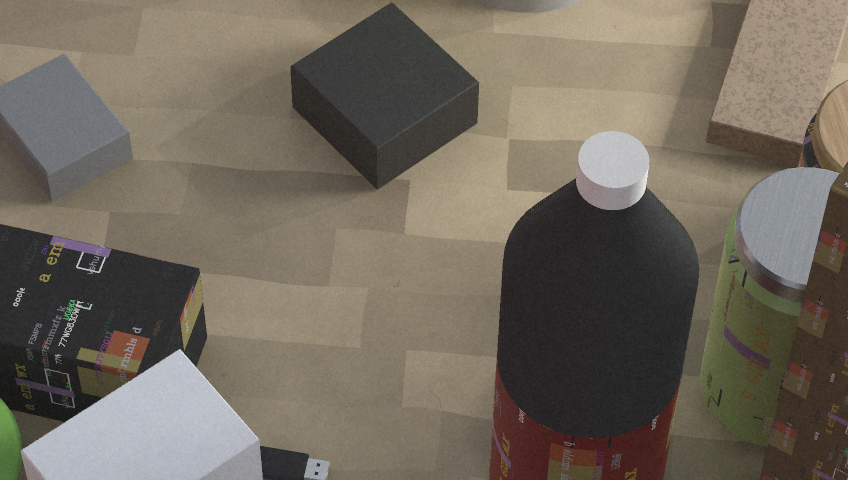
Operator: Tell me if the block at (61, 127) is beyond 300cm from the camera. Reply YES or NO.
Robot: NO
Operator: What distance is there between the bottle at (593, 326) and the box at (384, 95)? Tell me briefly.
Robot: Roughly 36cm.
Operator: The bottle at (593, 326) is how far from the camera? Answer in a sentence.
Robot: The bottle at (593, 326) sits about 107cm away.
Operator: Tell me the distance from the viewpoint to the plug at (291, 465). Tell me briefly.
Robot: Close to 130cm.
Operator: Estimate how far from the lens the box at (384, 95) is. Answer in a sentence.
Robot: The camera is 140cm from the box at (384, 95).
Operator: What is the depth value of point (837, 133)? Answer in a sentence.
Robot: Its depth is about 130cm.
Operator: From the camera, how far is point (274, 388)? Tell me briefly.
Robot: Depth: 134cm.
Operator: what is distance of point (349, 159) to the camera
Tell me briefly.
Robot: Approximately 142cm.
